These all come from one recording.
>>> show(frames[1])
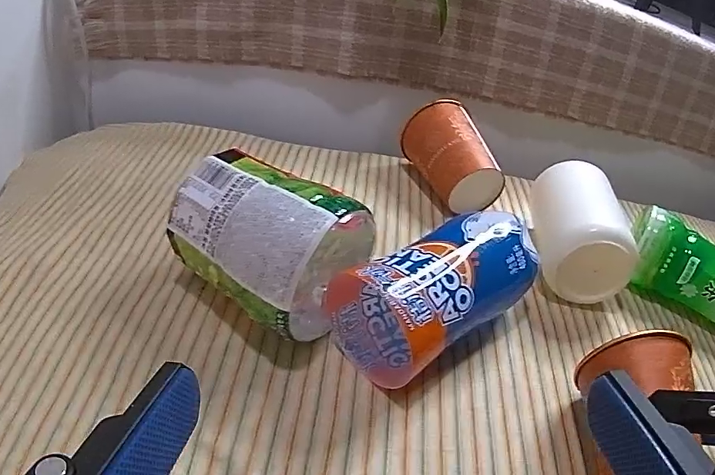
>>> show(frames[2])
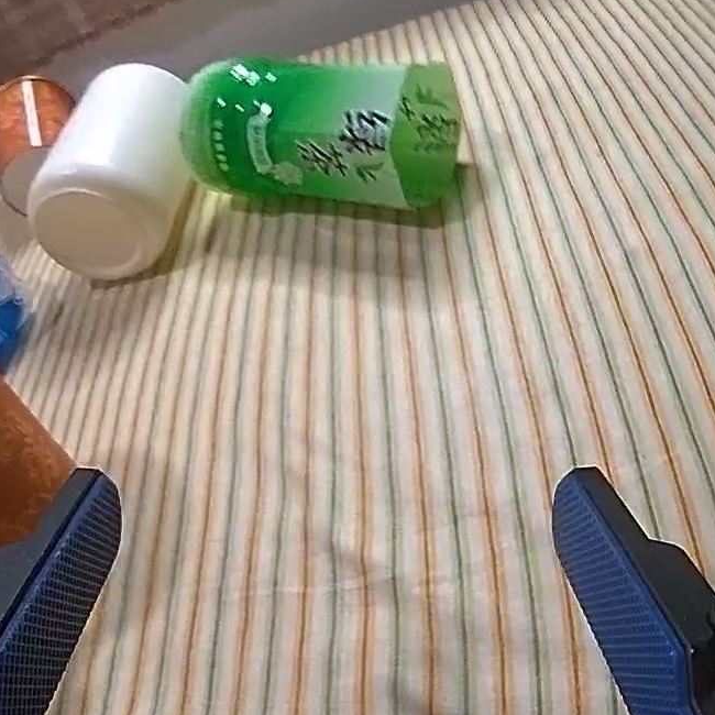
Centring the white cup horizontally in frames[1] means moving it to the left.
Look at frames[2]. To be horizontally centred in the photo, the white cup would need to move right.
